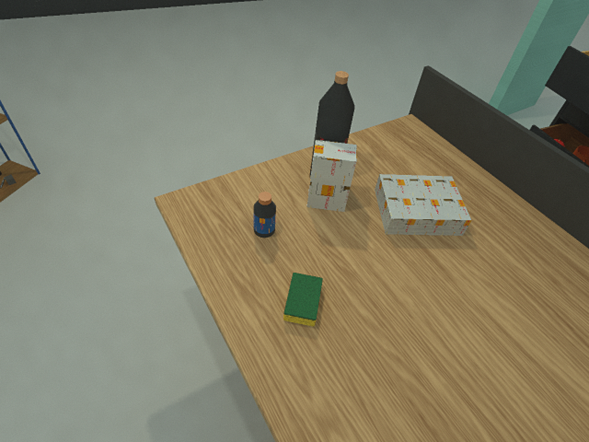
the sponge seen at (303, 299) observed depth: 0.817 meters.
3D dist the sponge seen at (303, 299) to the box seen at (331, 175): 0.313 meters.
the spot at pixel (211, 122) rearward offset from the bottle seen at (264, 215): 1.394 meters.
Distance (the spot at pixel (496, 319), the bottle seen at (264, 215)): 0.559 meters.
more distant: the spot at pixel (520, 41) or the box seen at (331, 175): The spot at pixel (520, 41).
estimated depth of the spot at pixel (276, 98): 2.511 meters.
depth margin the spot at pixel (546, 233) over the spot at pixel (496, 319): 0.184 meters.
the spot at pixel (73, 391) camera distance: 1.267 meters.
